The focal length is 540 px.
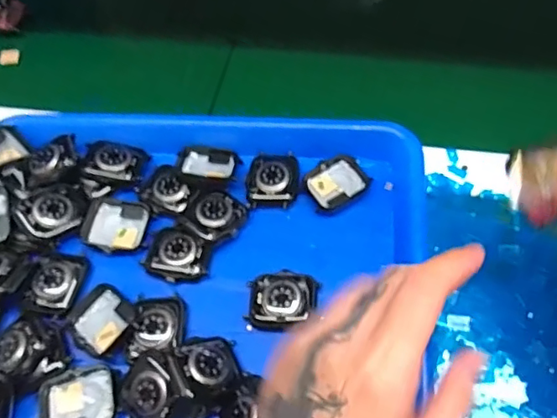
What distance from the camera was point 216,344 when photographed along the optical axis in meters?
0.343

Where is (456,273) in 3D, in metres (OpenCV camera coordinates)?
(0.079, 0.028, 0.235)

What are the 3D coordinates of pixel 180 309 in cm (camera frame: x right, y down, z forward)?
(-6.2, 6.4, 36.4)

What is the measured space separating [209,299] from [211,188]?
0.269ft

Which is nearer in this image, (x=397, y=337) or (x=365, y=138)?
(x=397, y=337)

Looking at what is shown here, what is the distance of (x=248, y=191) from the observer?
40.0 centimetres

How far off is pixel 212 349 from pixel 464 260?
169 mm

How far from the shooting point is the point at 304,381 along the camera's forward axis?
235mm

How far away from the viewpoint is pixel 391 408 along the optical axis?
0.212 m

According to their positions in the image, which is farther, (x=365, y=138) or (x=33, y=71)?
(x=33, y=71)

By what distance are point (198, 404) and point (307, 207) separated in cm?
14.8

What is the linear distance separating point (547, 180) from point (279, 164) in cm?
19.0

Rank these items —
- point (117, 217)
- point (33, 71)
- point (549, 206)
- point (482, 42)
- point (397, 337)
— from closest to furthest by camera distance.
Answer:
point (397, 337) < point (549, 206) < point (117, 217) < point (33, 71) < point (482, 42)

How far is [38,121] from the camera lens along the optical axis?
1.415 ft

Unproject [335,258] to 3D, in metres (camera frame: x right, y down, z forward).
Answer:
(0.040, 0.034, 0.374)

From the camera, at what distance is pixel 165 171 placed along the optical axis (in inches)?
16.24

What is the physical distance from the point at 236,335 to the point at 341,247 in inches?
3.59

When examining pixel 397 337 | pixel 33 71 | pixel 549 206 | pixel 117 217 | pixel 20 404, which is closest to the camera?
pixel 397 337

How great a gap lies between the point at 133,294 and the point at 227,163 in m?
0.117

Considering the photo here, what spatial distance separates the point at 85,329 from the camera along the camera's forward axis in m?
0.367

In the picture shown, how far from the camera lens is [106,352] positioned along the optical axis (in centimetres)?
34.9

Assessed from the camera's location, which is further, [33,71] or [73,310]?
[33,71]

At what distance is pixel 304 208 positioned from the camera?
0.393m
